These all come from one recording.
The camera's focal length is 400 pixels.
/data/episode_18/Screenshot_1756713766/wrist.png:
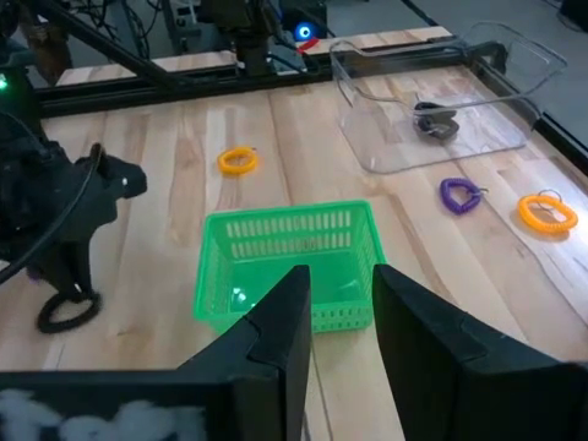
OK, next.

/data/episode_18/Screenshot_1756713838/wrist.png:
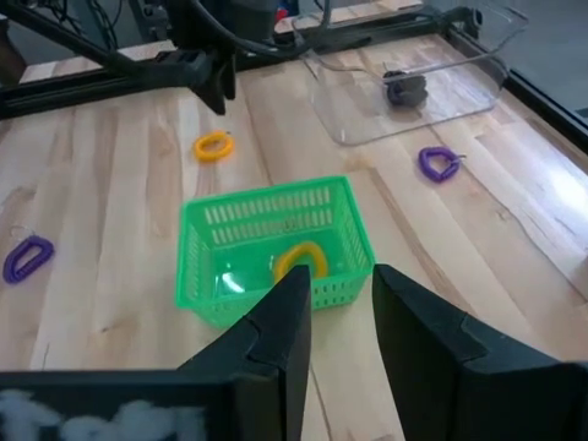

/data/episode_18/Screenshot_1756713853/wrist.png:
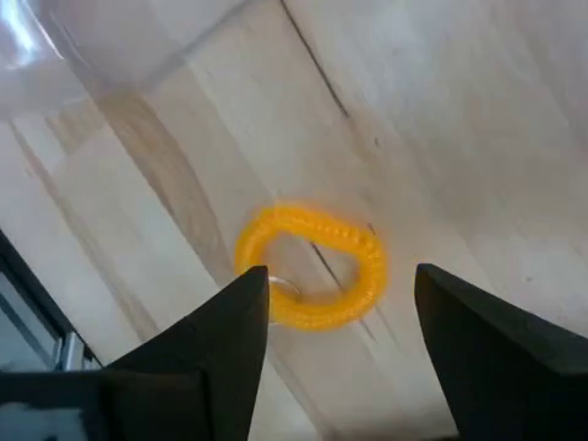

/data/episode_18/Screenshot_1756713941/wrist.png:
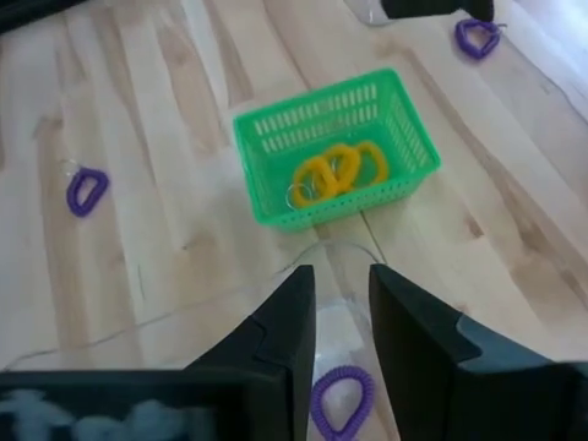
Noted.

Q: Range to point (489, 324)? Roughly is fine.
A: 305 millimetres
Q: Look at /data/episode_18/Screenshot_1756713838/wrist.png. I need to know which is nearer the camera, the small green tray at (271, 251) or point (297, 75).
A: The small green tray at (271, 251)
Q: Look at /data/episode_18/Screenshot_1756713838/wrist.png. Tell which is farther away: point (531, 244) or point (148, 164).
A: Point (148, 164)
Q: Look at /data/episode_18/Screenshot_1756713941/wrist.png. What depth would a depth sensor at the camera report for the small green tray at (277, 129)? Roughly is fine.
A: 377 millimetres
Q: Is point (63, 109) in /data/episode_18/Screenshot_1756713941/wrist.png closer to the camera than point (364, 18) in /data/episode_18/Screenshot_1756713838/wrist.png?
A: Yes
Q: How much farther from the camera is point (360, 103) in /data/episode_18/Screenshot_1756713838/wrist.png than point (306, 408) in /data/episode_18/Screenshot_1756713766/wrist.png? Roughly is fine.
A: 158 millimetres
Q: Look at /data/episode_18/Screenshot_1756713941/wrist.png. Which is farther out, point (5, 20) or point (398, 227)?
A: Point (5, 20)
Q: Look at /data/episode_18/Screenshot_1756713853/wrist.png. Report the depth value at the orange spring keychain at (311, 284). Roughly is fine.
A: 153 millimetres
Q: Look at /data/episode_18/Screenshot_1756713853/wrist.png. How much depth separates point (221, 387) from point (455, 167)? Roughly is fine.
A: 53 millimetres
